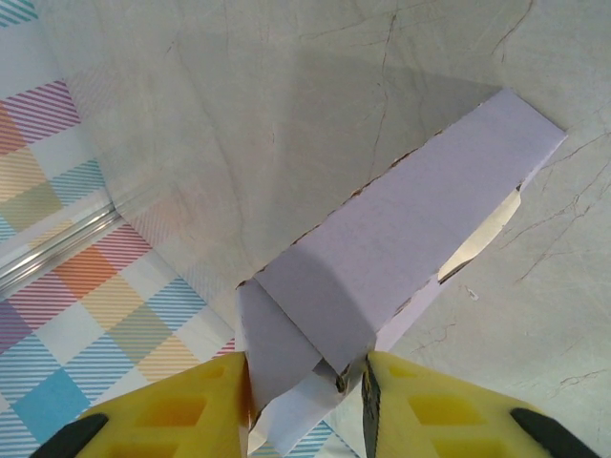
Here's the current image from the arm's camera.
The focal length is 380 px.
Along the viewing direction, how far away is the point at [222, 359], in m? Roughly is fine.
0.09 m
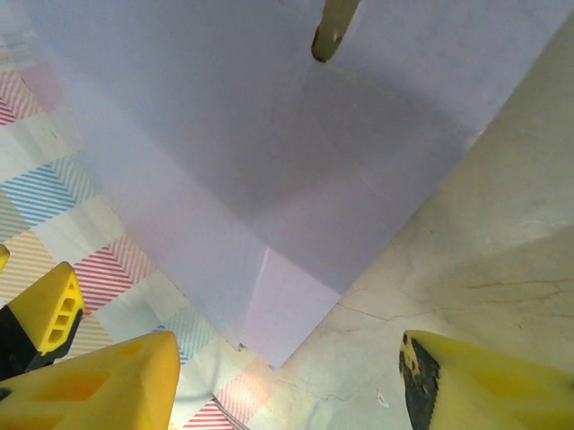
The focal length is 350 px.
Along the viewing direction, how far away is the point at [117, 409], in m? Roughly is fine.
0.06 m
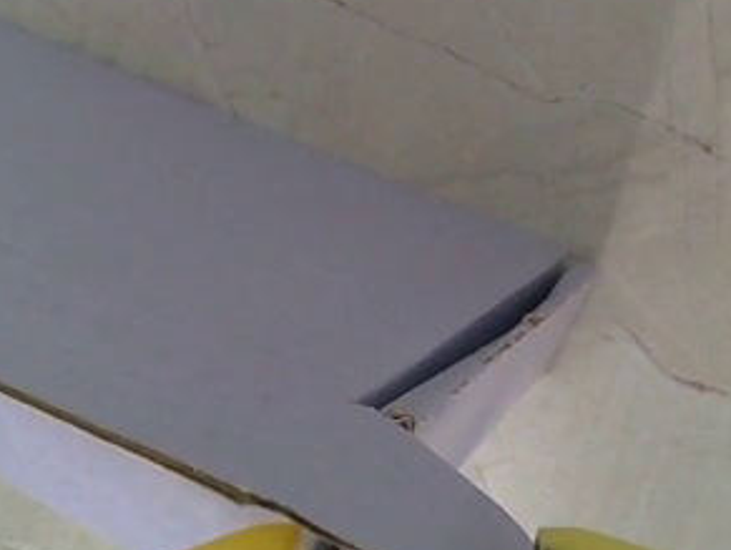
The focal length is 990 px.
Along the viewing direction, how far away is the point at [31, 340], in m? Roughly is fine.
0.11 m
